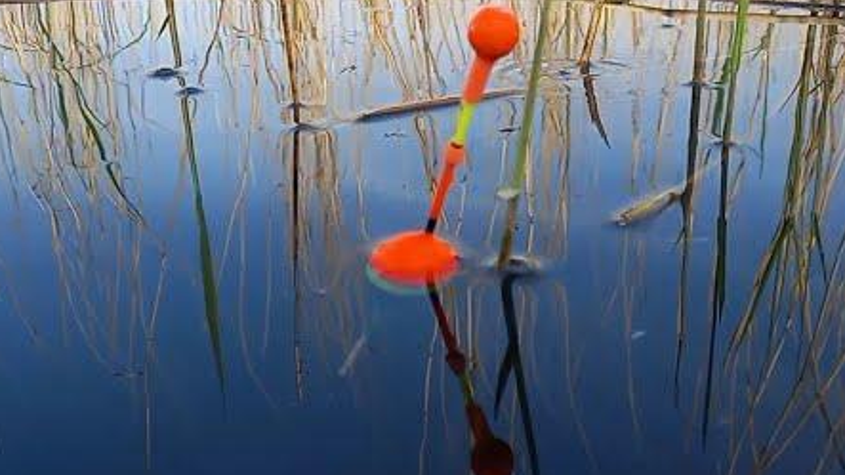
the broken reed stem at pixel (540, 54) to the orange fishing float at pixel (424, 243) straight line - 8 cm.
nearer to lens (the orange fishing float at pixel (424, 243) / pixel (65, 399)) - Pixel (65, 399).
distance pixel (731, 329) to pixel (668, 155) - 13 cm.
range to the broken reed stem at pixel (540, 54) - 39 cm.
